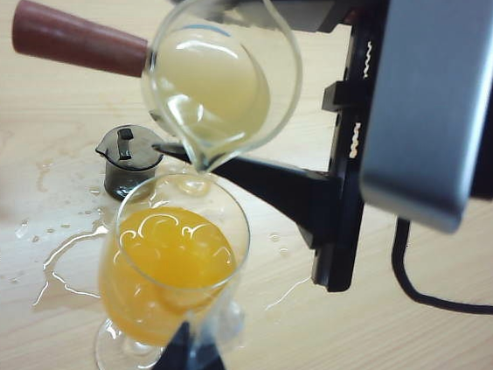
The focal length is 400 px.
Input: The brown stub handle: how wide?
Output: 1.6 cm.
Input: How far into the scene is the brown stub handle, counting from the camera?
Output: 13.8 cm.
